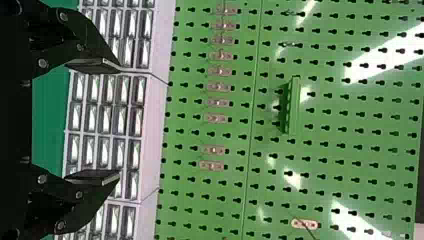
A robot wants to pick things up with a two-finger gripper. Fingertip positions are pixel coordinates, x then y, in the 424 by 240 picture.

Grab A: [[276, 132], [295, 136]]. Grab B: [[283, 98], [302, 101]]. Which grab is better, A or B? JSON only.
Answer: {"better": "B", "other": "off_balance"}

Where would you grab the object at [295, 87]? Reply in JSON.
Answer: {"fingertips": [[282, 109], [301, 109]]}

